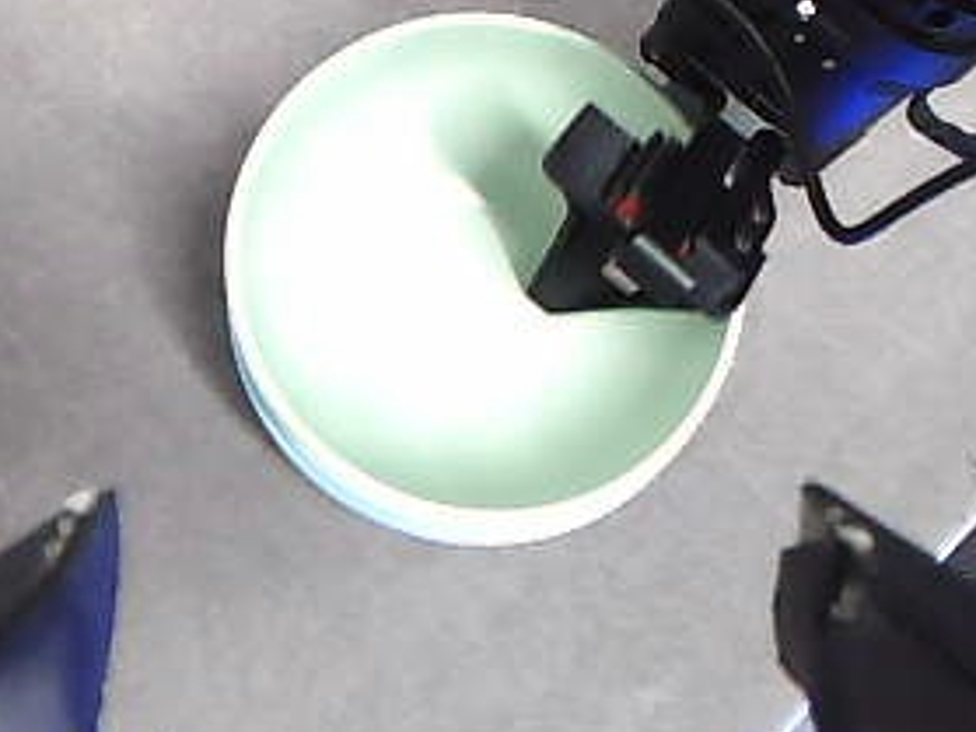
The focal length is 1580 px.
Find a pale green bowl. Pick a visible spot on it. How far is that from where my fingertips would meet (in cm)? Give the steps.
Where the fingertips would meet: pixel (455, 544), depth ≈ 13.3 cm
Pale green bowl: pixel (397, 211), depth ≈ 46.5 cm
Ahead = object depth − fingertip depth = 46.5 − 13.3 = 33.2 cm
Right of the fingertips ≈ -1.7 cm
Down from the fingertips ≈ -3.0 cm
Distance = √(ahead² + right² + down²) = √(33.2² + (-1.7)² + (-3.0)²) = 33.4 cm
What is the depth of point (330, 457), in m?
0.410
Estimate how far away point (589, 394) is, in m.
0.441
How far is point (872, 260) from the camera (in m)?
0.533
